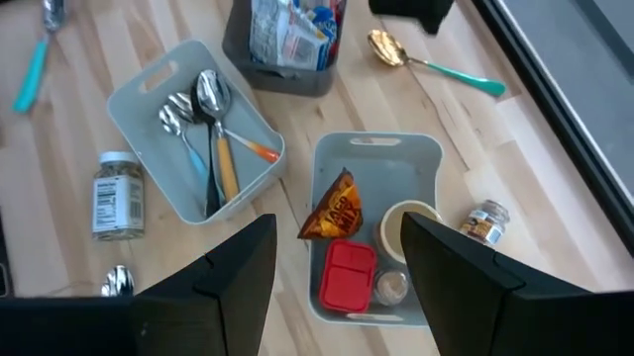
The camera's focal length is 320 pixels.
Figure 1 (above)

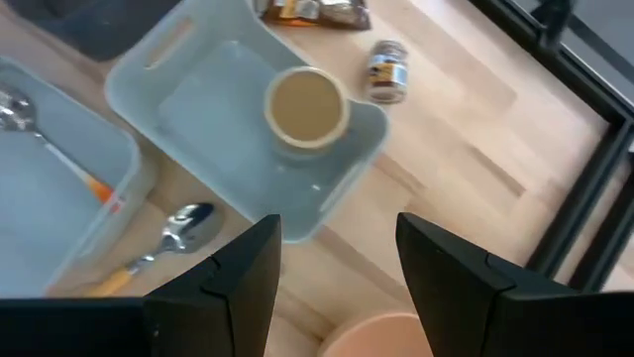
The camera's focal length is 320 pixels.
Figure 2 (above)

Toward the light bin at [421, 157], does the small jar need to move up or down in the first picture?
Up

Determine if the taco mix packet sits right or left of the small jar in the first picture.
Left

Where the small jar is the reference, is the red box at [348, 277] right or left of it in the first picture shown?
Left

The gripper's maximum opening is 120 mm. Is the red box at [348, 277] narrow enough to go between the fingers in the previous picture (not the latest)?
Yes

